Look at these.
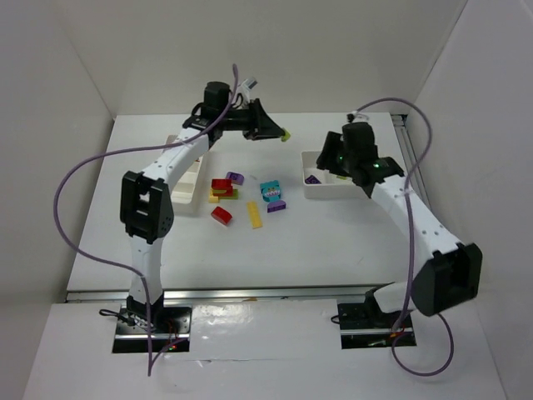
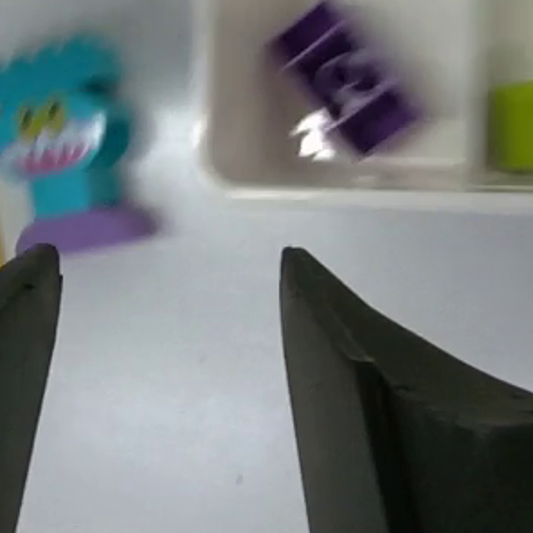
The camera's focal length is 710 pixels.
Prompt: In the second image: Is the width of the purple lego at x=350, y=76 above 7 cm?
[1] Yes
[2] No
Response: 2

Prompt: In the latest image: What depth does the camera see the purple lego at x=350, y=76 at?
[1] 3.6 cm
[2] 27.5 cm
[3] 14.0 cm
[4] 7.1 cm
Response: 2

